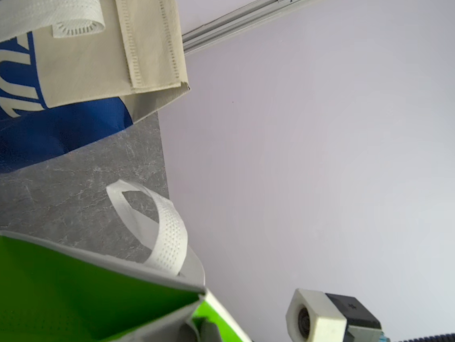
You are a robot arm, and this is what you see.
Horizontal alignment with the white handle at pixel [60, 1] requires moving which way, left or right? left
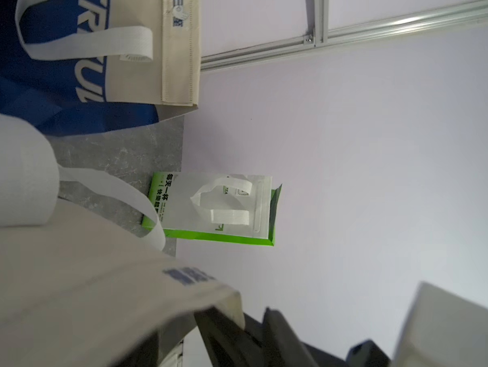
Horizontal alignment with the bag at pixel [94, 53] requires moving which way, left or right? left
